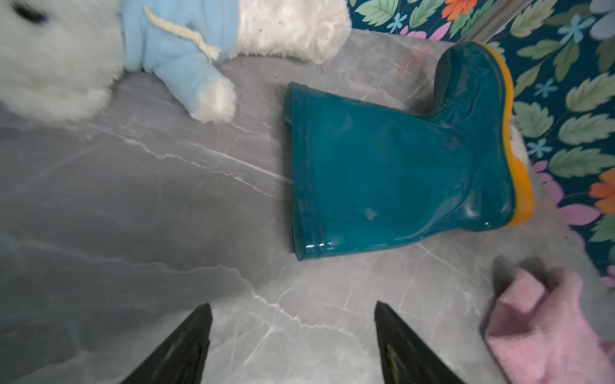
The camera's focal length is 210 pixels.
fingertips to the pink cloth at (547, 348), forward component along the gripper's pointing direction only? [centimeters]
~6 cm
In the wrist camera's image, what's the vertical gap between the pink cloth and the gripper's pointing direction? [centimeters]
down: 14 cm
Need the left-right offset of the pink cloth wrt the fingertips. [centimeters]
right: 25 cm
